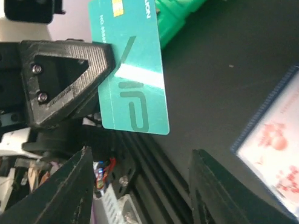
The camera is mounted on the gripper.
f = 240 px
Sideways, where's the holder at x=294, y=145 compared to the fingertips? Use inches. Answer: right by 4.7 inches
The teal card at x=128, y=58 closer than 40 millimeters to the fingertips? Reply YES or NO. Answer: NO
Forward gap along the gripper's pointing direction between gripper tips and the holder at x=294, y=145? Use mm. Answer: 72 millimeters
